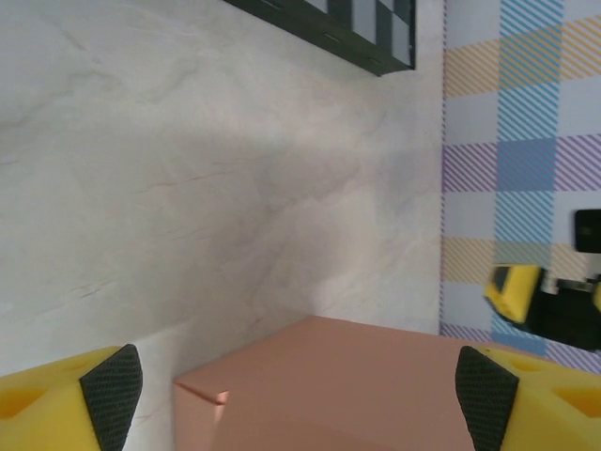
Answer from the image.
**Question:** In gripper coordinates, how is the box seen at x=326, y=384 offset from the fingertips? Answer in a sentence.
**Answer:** It's 0.016 meters to the right, 0.093 meters down and 0.074 meters forward.

